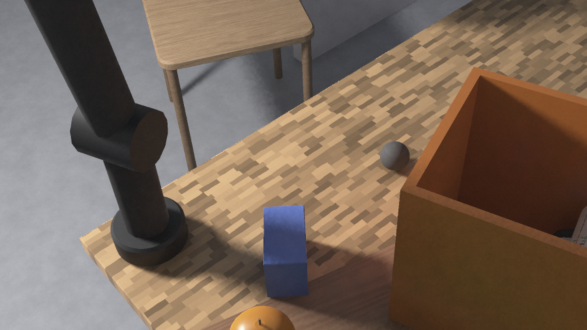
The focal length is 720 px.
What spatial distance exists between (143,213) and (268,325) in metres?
0.209

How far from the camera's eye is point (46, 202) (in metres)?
2.196

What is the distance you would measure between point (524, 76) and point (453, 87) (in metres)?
0.112

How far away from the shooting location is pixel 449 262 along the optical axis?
0.696m

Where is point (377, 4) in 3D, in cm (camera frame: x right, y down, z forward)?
(31.6, -60.1, 269.5)

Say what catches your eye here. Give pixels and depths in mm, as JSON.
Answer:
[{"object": "block", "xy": [285, 251], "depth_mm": 809}, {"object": "ball", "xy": [394, 156], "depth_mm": 950}]

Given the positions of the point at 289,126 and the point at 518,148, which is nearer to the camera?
the point at 518,148

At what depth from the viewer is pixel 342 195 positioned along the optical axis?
0.952 metres

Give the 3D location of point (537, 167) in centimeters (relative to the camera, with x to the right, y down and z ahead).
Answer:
(27.6, 0.3, 81.3)

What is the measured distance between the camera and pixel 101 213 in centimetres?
215.5

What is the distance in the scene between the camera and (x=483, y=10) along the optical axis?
122.4 cm

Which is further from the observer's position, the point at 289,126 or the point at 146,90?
the point at 146,90

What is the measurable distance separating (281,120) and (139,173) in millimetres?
313

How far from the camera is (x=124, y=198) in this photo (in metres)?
0.821

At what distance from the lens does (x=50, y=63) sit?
8.778ft

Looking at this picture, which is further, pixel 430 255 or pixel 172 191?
pixel 172 191

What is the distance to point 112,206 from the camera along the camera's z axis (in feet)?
7.129

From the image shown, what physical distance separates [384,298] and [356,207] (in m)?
0.143
